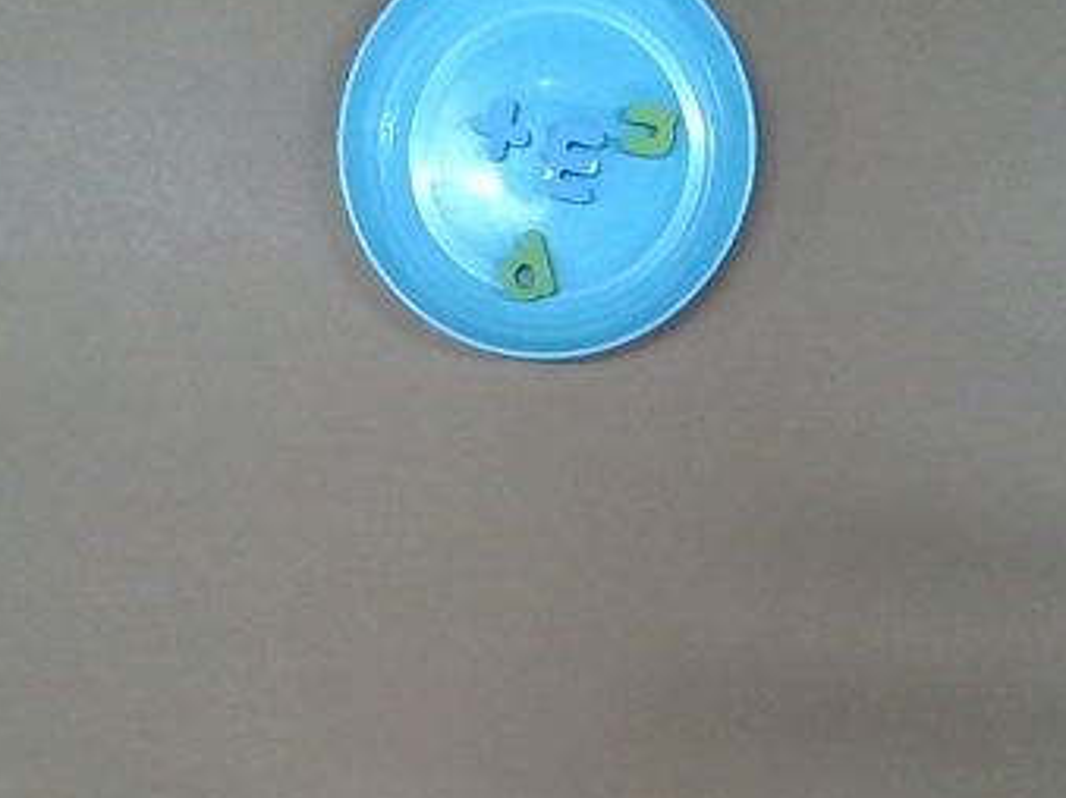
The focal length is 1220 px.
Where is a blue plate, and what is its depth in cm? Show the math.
Position in the image: (545, 111)
Endpoints: (341, 142), (756, 142)
Size in the image = 756 - 341 = 415 px
Physical size ~ 19.9 cm
Depth = focal length * physical size / size in the image = 1220 * 19.9 / 415 = 58.5 cm
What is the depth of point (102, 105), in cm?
60.6
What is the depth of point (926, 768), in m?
0.648
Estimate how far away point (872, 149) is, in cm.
59.8
